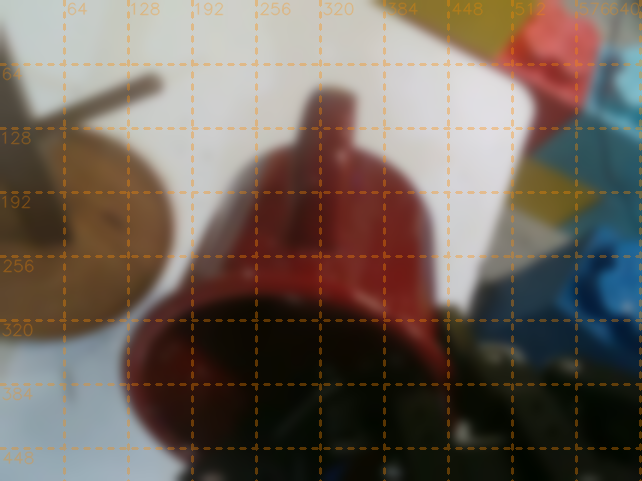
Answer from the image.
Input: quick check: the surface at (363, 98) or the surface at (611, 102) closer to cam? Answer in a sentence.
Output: Weighing the surface at (363, 98) against the surface at (611, 102) for camera distance, the nearer is the surface at (363, 98).
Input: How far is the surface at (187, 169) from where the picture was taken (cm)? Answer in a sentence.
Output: From the look of it, the surface at (187, 169) is 43.4 centimetres from the camera.
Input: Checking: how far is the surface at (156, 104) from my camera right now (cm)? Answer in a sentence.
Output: Seen from the camera, the surface at (156, 104) lies at a depth of 44.6 centimetres.
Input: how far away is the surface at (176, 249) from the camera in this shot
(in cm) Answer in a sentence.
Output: The surface at (176, 249) has a depth from the camera of 41.0 centimetres.
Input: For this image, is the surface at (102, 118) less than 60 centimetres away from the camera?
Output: yep
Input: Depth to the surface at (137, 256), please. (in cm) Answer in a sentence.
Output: From the lens, the surface at (137, 256) is about 39.4 centimetres away.
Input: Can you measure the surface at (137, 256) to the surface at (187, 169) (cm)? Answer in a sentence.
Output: The 3D distance between the surface at (137, 256) and the surface at (187, 169) comes to 7.6 centimetres.
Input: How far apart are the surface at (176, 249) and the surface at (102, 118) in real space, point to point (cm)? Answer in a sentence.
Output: Between the surface at (176, 249) and the surface at (102, 118), the distance is 11.1 centimetres.
